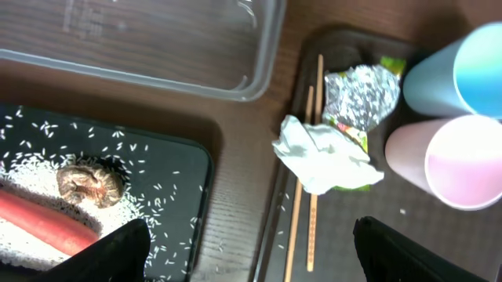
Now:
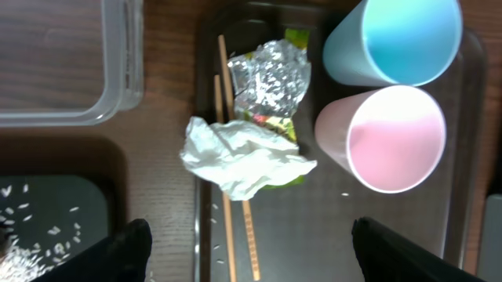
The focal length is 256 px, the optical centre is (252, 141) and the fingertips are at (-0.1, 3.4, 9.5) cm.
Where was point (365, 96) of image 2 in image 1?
[446, 121]
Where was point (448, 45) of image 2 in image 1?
out of view
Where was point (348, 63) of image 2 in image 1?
[431, 93]
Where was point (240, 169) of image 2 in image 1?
[322, 165]
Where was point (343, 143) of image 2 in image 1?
[421, 158]
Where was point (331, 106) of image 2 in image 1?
[406, 128]
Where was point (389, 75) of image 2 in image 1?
[472, 106]
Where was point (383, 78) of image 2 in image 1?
[466, 108]
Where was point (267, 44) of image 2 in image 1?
[358, 67]
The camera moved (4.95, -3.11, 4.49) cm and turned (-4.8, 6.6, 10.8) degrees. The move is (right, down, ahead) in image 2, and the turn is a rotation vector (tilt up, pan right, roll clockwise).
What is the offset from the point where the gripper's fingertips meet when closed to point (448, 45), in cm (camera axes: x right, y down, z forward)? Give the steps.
Same point in image 1: out of view, so can't triangulate
Estimated depth ≈ 18.2 cm
Right of the camera ≈ 14.1 cm
Down from the camera ≈ -7.0 cm
Offset = (right, down, depth) - fingertips = (14.1, -7.0, 18.2) - (-0.1, 3.4, 9.5) = (14.2, -10.4, 8.7) cm
Would closing now pinch that exact spot? no
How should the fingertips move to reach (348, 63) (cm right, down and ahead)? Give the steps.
Same point in image 1: (431, 93)
Lens distortion: small
With the camera's turn undone = (431, 93) rotated by (4.8, -6.6, -10.8) degrees = (381, 46)
Disparity in x = 381 - 348 = 33 px
Pixels from centre = 381 - 252 = 129 px
Depth = (focal length · move right - pixels from centre · move ahead) / disparity = (256 · 4.95 - 129 · 4.49) / 33 = (1267.2 - 579.21) / 33 = 687.99 / 33 = 20.8 cm
Right of the camera = (x - centre x) · depth / focal length = (348 - 252) · 20.8 / 256 = 7.8 cm
Down from the camera = (y - centre y) · depth / focal length = (63 - 141) · 20.8 / 256 = -6.3 cm
Offset = (right, down, depth) - fingertips = (7.8, -6.3, 20.8) - (-0.1, 3.4, 9.5) = (7.9, -9.7, 11.3) cm
Would closing now pinch that exact spot? no
